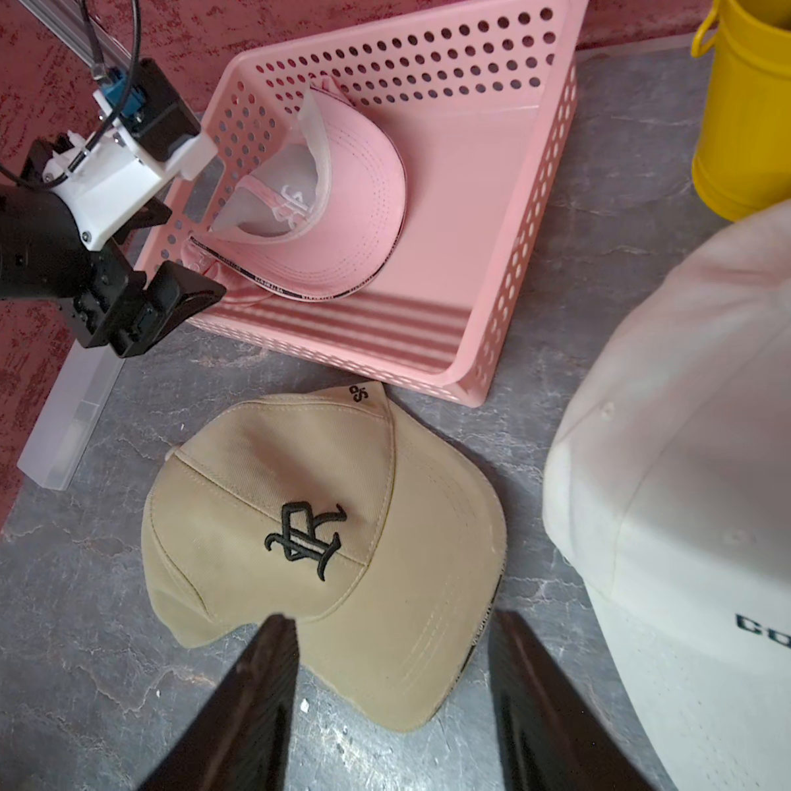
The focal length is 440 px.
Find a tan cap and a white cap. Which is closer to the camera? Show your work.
Tan cap: pixel (317, 512), depth ≈ 27.1 cm
White cap: pixel (787, 473), depth ≈ 13.8 cm
Compare the depths: 13.8 < 27.1
Closer to the camera: white cap
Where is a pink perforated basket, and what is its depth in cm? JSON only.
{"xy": [457, 75], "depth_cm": 35.9}
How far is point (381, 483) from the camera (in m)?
0.291
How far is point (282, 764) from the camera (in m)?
0.086
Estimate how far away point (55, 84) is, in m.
0.555
